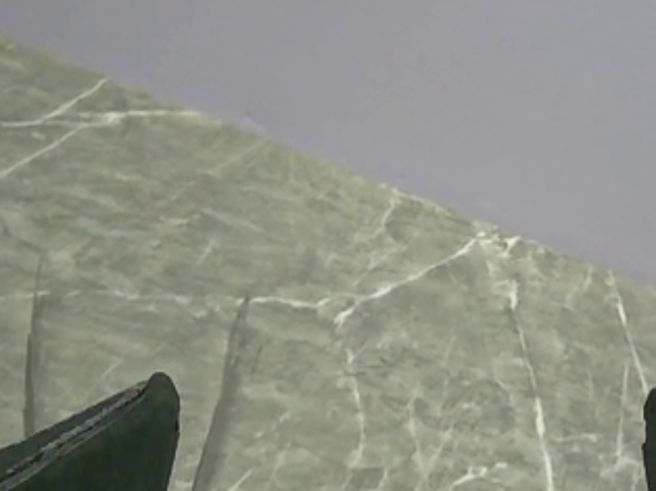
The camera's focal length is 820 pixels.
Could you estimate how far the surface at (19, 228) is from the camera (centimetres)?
50.0 centimetres
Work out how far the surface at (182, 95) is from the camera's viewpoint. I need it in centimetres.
63.7 centimetres
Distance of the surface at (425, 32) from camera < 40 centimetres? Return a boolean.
false
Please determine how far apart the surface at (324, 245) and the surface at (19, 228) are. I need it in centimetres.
18.9 centimetres
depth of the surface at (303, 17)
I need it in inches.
23.1 inches
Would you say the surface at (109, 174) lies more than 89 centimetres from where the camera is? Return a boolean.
false
